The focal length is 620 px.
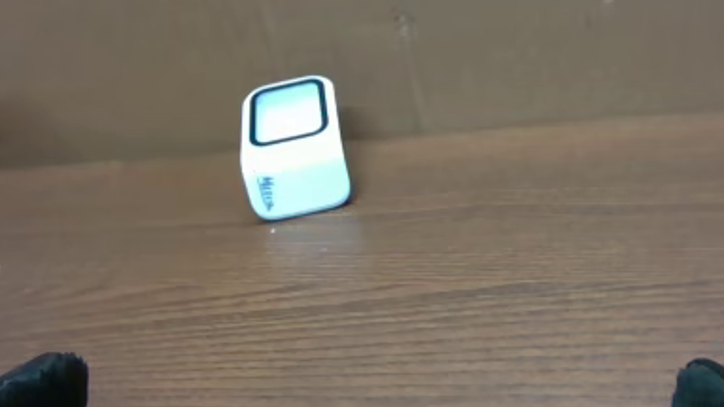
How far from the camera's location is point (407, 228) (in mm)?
492

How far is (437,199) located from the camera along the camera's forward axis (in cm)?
51.8

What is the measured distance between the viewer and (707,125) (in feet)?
1.728

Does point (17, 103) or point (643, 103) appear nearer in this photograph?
point (643, 103)

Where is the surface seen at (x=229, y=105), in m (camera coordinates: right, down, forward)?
(-0.152, -0.114, 0.708)

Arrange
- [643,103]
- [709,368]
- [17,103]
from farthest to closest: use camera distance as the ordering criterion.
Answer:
[17,103] > [643,103] > [709,368]

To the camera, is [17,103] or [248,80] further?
[17,103]

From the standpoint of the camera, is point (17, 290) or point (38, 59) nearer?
point (17, 290)

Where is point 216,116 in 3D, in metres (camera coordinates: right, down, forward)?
(-0.170, -0.103, 0.722)

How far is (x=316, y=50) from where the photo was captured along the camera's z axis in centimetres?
63.9

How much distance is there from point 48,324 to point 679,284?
450mm

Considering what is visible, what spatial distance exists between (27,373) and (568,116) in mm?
578

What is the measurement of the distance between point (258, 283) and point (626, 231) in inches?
10.60

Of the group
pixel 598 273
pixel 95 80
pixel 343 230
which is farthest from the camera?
pixel 95 80

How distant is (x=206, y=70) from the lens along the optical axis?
0.693 meters

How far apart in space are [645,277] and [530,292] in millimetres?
71

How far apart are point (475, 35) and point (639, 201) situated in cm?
22.9

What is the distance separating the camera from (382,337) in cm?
38.5

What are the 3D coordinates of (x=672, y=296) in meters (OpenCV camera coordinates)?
(0.183, 0.055, 0.359)

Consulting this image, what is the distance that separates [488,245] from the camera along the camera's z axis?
0.447 m

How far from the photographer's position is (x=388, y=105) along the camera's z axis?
0.648 m

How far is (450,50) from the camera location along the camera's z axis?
0.596 m

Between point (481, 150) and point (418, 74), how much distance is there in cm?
10.4
